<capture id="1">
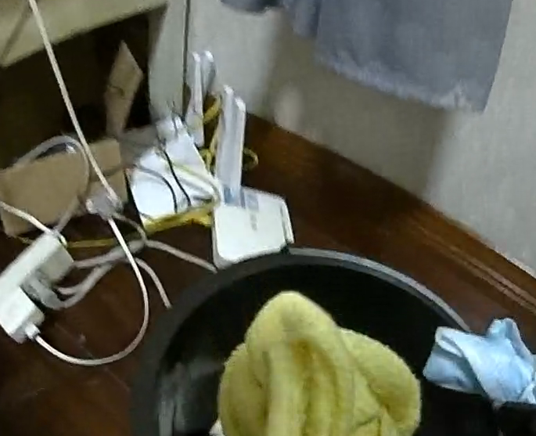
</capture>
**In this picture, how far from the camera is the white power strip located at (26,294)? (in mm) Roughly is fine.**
525

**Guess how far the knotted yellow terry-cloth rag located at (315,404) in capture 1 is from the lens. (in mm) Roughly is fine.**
93

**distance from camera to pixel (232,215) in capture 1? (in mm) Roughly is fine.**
653

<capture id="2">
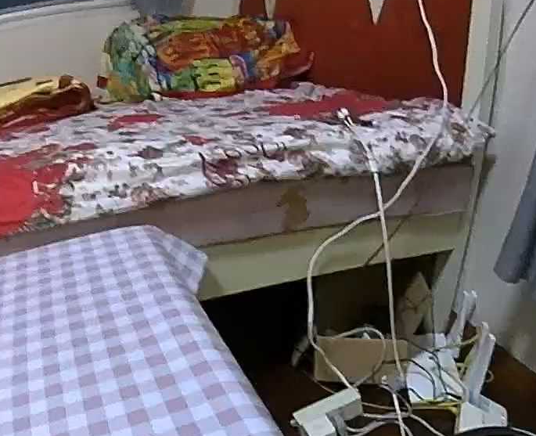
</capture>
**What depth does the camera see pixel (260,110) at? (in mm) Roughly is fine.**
1132

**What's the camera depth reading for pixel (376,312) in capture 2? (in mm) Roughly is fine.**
1150

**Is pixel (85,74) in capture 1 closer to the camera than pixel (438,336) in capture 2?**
Yep.

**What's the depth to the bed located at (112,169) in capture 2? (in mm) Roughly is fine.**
673

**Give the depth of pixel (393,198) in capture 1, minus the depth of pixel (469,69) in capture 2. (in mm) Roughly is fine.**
-229

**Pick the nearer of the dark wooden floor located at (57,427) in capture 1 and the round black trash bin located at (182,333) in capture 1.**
round black trash bin

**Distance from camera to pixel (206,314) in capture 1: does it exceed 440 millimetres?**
Nope.

